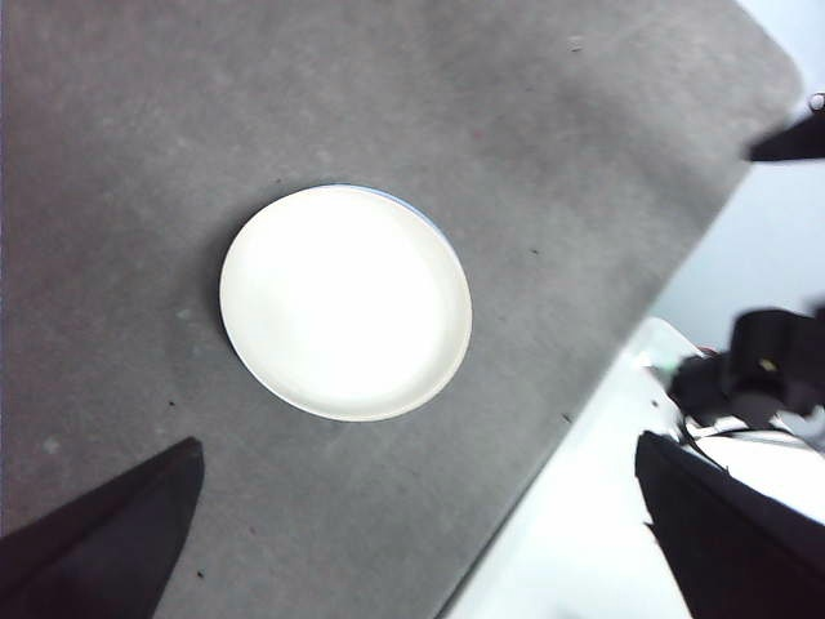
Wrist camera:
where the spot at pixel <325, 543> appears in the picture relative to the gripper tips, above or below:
Below.
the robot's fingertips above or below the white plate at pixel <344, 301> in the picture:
Below.
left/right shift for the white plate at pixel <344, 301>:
0.067 m to the left.
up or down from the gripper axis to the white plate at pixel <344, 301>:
Down.
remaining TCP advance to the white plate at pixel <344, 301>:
0.360 m.
